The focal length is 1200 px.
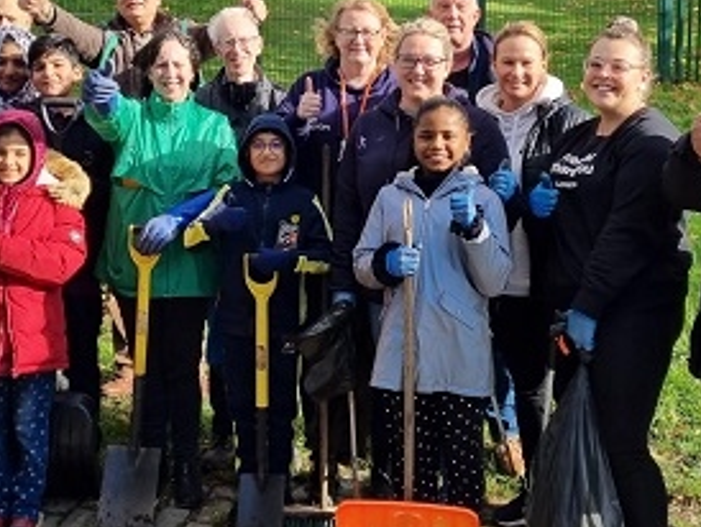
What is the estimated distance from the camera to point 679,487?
16.2 feet

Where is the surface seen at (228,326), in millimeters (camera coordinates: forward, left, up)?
(4561, 462, -236)

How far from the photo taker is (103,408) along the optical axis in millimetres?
5594

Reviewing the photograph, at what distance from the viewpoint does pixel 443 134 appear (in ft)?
13.3

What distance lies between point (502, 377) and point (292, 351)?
2.95ft

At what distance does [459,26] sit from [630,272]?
1.66m

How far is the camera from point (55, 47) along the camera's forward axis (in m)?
4.64

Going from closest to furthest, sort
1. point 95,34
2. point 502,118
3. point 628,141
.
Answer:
point 628,141 → point 502,118 → point 95,34

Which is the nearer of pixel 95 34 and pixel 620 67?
pixel 620 67

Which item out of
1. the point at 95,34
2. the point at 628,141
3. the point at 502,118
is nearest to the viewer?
the point at 628,141

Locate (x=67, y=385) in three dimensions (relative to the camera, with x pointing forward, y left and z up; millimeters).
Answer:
(5008, 1183, -507)

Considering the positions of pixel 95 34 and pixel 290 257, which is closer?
pixel 290 257

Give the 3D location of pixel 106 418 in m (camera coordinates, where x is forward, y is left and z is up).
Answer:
(5.48, 1.12, -0.70)

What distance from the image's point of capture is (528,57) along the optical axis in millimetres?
4355

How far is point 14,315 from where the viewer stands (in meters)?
4.25

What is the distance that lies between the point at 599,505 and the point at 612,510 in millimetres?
48

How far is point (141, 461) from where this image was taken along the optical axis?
463 centimetres

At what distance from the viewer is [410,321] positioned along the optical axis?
4.09m

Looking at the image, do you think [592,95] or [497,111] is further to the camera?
[497,111]

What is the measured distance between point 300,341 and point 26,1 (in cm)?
233

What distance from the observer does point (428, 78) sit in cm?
430

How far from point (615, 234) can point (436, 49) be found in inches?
39.8

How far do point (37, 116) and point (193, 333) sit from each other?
1071 mm
